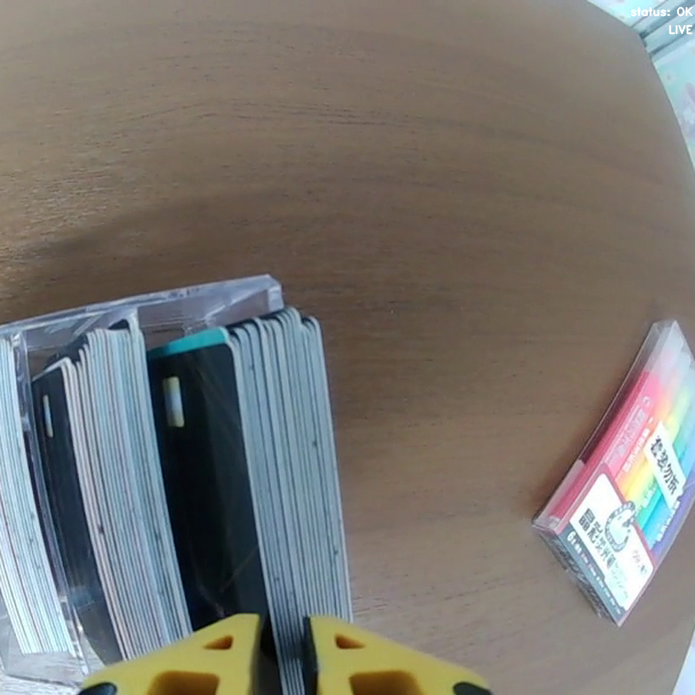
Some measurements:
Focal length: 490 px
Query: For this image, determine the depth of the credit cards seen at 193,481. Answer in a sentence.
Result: Its depth is about 10 centimetres.
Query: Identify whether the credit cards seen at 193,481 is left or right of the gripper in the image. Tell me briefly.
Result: left
